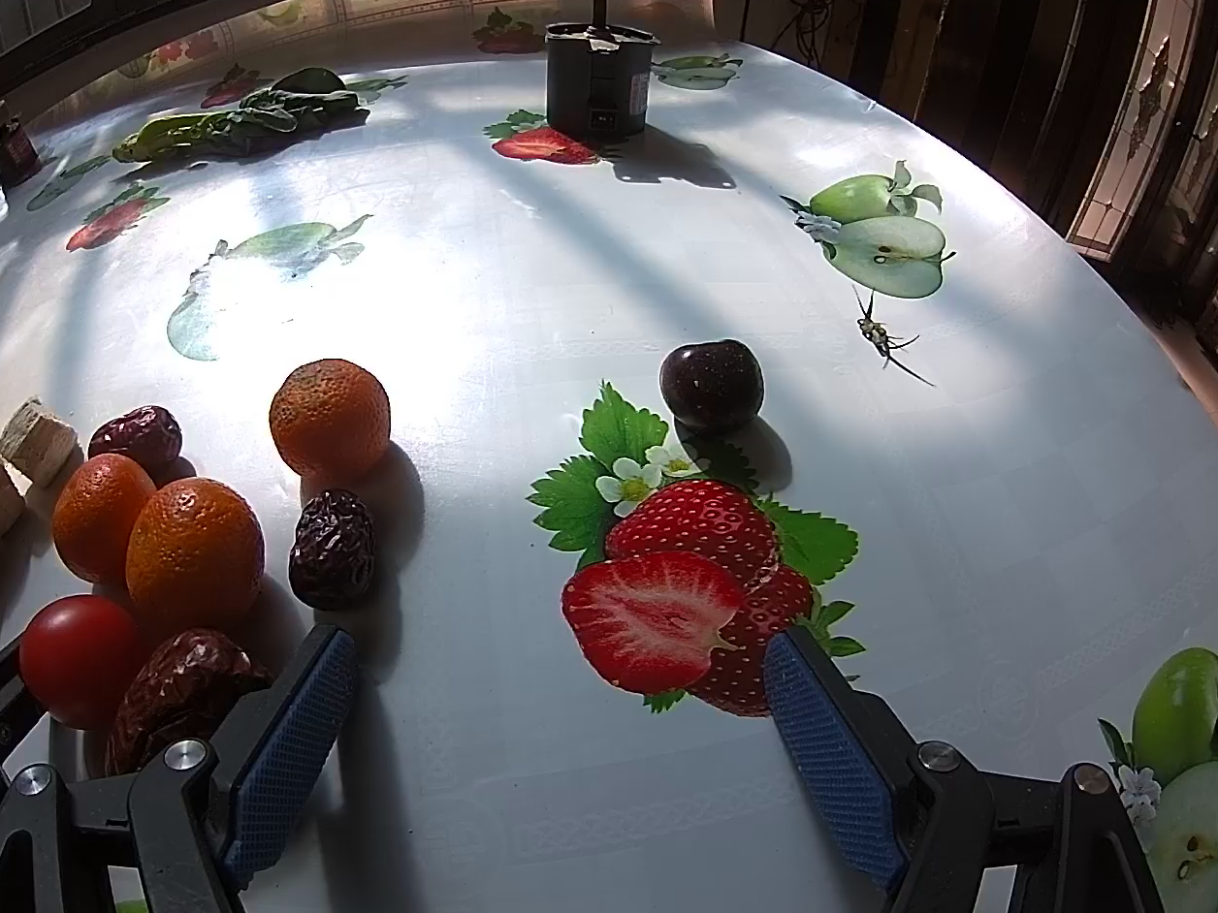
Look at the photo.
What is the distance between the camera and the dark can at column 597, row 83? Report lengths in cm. ~27 centimeters
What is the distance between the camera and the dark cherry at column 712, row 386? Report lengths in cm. ~14 centimeters
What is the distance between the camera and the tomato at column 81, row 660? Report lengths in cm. ~9 centimeters
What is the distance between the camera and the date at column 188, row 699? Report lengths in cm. ~9 centimeters
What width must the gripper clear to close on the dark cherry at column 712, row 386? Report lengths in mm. ~27 millimeters
